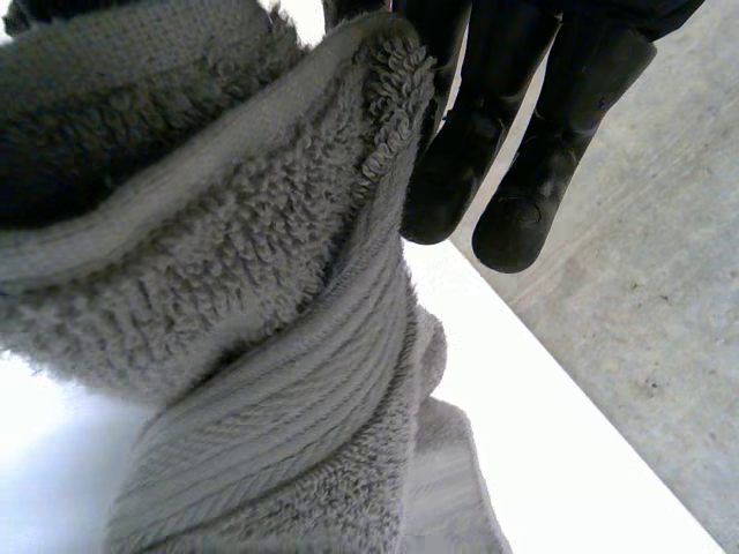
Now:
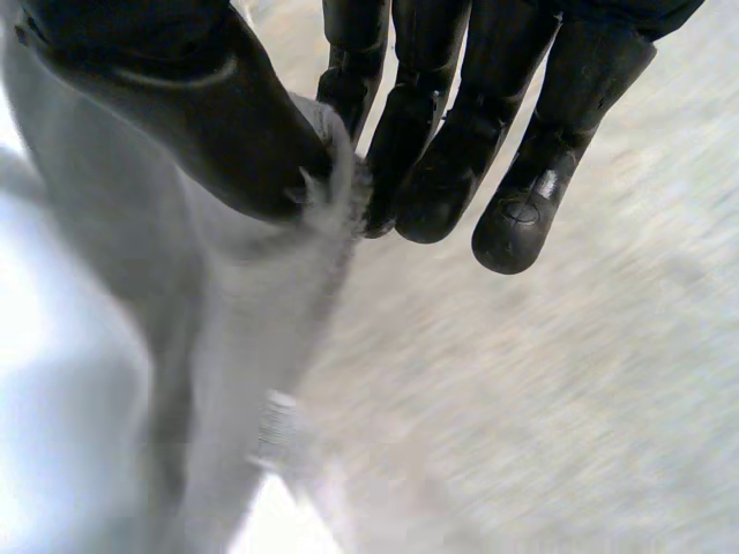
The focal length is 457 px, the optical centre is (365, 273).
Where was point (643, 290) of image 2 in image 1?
out of view
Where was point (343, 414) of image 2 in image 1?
[657, 354]
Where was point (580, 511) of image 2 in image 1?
out of view
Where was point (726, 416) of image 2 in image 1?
out of view
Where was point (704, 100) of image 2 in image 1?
out of view
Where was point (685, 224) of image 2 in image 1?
out of view
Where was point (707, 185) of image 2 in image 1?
out of view
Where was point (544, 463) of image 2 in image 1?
out of view
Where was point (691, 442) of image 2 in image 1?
out of view
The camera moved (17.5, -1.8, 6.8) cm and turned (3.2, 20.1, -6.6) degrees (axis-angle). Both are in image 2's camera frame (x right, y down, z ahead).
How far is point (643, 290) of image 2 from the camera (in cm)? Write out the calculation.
Match in image 1: out of view, so can't triangulate
Depth by eye ≈ 54.7 cm
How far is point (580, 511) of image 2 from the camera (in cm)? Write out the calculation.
Match in image 1: out of view, so can't triangulate
Depth by eye ≈ 52.3 cm
